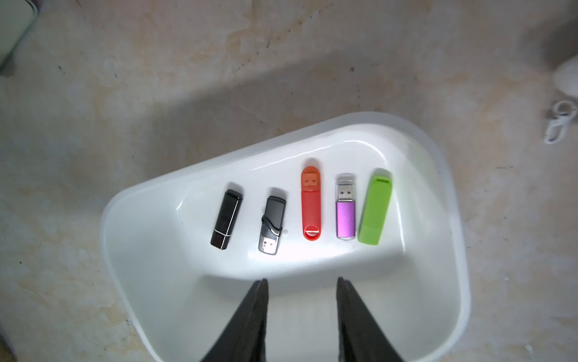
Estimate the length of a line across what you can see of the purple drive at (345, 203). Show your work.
Actual span ≈ 5.1 cm
Edge pixels: (345, 180), (345, 240)
Apparent span = 240 - 180 = 60 px
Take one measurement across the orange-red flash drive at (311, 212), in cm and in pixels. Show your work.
Actual span ≈ 6.4 cm
Edge pixels: (310, 166), (312, 240)
Apparent span = √((312 - 310)² + (240 - 166)²) = 74 px
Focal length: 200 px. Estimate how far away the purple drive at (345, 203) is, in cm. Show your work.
Depth = focal length × actual span / apparent span = 200 × 5.1 / 60 = 17.0 cm
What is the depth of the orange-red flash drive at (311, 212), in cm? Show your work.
Depth = focal length × actual span / apparent span = 200 × 6.4 / 74 = 17.3 cm
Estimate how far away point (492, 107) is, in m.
0.155
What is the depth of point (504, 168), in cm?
16.3
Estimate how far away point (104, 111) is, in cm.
19.7
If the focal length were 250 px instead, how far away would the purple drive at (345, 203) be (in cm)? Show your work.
Depth = focal length × actual span / apparent span = 250 × 5.1 / 60 = 21.2 cm
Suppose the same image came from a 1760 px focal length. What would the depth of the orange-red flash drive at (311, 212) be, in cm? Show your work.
Depth = focal length × actual span / apparent span = 1760 × 6.4 / 74 = 152.2 cm
